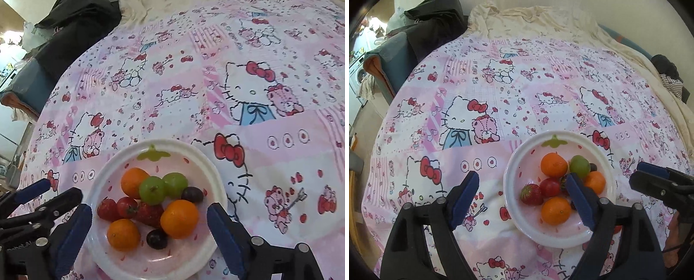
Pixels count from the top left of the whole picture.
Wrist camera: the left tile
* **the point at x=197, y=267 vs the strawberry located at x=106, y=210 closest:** the point at x=197, y=267
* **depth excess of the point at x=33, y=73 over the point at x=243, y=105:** 18.9 cm
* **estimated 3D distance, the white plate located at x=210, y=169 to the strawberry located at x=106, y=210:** 14.5 cm
